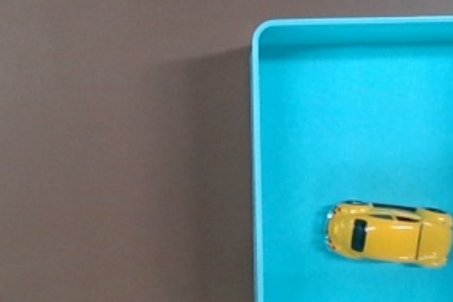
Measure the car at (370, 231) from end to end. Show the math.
Real size ~ 10.3 cm
Edge pixels: (326, 227), (451, 240)
Apparent size = sqrt((451 - 326)**2 + (240 - 227)**2) = 126 px
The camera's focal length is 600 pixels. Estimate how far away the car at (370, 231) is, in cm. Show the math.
Distance = focal length * real size / apparent size = 600 * 10.3 / 126 = 49.0 cm
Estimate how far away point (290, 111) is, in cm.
51.5
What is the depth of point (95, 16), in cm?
50.2
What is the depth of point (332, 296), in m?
0.526
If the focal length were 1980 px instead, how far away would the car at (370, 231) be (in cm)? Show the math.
Distance = focal length * real size / apparent size = 1980 * 10.3 / 126 = 161.9 cm
